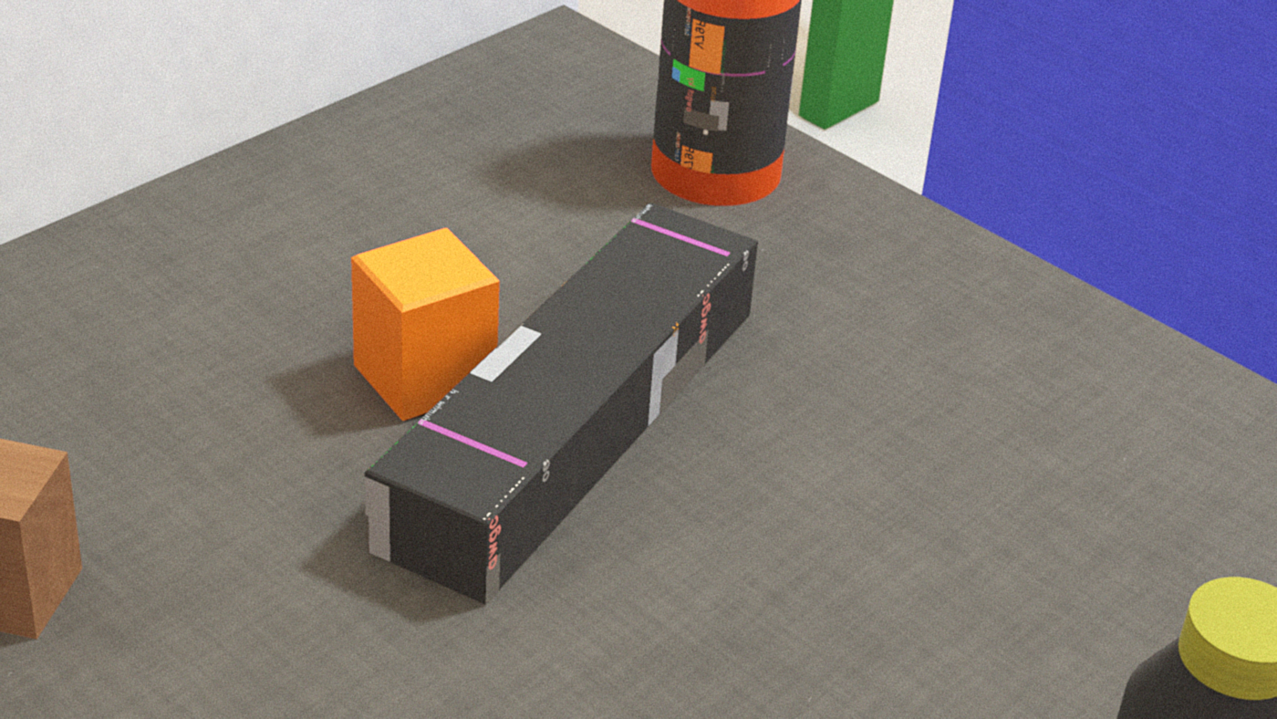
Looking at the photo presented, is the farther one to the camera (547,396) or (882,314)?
(882,314)

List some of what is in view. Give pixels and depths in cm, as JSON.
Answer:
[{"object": "block", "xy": [421, 318], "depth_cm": 73.3}]

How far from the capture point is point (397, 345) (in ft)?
2.420

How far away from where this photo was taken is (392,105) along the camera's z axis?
923 millimetres

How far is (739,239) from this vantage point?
2.609 ft

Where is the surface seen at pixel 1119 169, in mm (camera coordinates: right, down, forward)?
(275, -109, 1246)

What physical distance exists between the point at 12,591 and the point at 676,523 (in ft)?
0.697

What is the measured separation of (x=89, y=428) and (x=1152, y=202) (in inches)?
27.49

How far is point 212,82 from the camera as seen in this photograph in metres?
0.869

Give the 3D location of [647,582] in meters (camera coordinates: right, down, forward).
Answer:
(0.003, 0.071, 0.699)

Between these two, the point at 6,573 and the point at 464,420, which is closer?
the point at 6,573

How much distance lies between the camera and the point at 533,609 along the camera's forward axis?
27.02 inches

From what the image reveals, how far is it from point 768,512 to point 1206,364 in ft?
0.632

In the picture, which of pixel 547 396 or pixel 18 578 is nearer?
pixel 18 578

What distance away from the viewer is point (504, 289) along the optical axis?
0.822 m

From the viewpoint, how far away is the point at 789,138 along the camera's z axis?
0.921 metres

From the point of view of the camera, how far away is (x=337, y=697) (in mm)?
651

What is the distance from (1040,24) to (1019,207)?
0.121 meters
